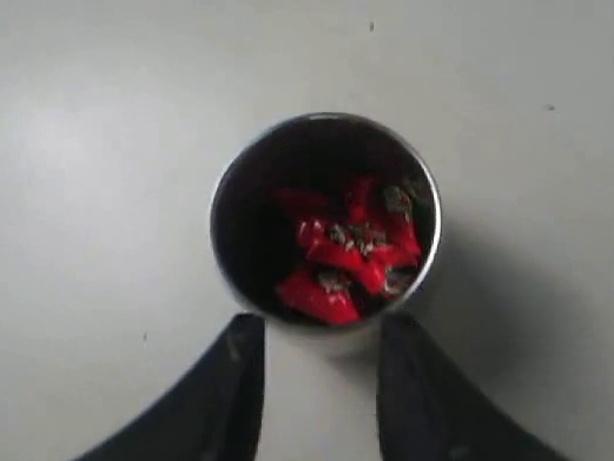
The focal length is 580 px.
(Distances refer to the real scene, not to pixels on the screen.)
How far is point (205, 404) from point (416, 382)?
31 mm

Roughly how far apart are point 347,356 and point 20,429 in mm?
134

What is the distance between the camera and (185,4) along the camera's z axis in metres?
0.28

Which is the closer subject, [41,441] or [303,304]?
[303,304]

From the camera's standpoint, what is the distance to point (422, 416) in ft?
0.27

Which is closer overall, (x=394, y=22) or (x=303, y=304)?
(x=303, y=304)

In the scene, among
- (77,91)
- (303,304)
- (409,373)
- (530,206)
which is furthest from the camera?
(77,91)

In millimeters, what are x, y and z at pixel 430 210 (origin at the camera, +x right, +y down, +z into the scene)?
(35, -6, 164)

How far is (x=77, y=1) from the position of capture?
291 millimetres

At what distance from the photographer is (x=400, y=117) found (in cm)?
24.5

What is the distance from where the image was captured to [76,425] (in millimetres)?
239

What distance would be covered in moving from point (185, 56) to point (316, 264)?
0.14 m

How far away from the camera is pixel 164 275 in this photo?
0.25 metres

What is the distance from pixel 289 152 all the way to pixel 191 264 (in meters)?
0.09

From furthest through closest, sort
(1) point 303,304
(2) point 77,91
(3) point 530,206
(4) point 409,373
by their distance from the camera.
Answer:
(2) point 77,91, (3) point 530,206, (1) point 303,304, (4) point 409,373

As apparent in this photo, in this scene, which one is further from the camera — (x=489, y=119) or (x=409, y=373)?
(x=489, y=119)

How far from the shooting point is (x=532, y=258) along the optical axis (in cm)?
22.2

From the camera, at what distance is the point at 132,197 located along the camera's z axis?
0.26 meters

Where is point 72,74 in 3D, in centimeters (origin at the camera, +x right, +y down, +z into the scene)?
(-11.2, -7.4, 28.0)

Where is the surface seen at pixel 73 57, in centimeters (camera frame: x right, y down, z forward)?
(-11.2, -8.4, 28.3)

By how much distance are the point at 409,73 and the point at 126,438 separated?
0.685ft

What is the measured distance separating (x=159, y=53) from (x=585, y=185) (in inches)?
7.74

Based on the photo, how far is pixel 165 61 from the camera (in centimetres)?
27.3
